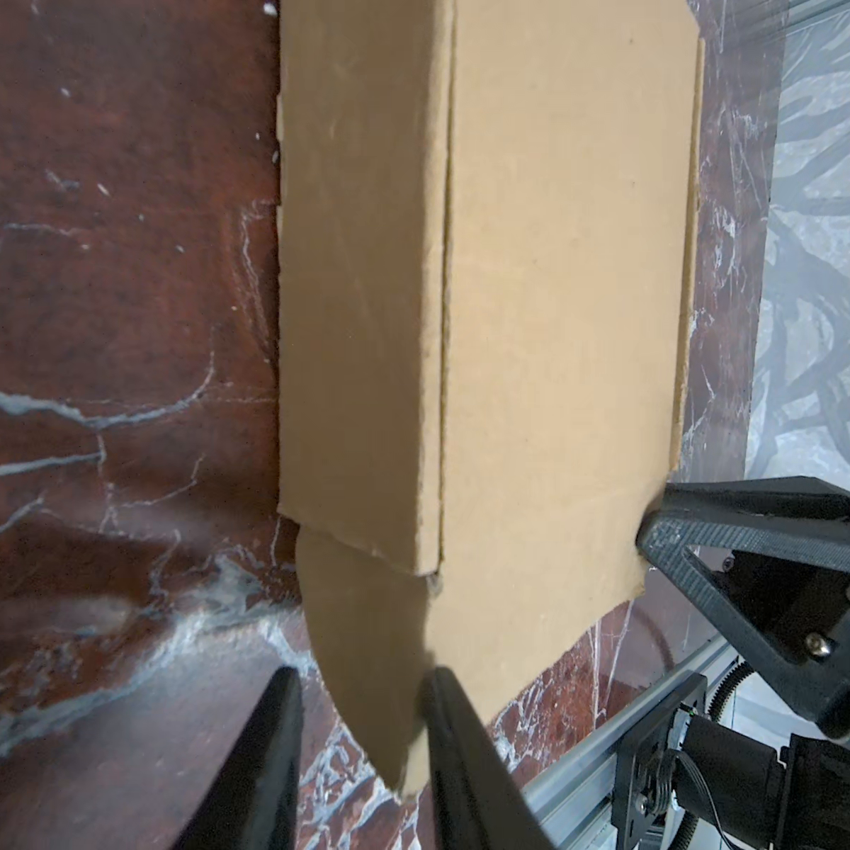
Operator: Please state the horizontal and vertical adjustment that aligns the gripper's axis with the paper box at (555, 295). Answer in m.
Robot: right by 0.046 m and up by 0.062 m
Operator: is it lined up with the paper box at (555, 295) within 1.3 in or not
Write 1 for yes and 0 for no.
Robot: 0
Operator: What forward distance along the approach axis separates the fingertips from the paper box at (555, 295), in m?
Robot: 0.051 m
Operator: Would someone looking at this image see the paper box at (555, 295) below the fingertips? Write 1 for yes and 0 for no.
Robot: 0
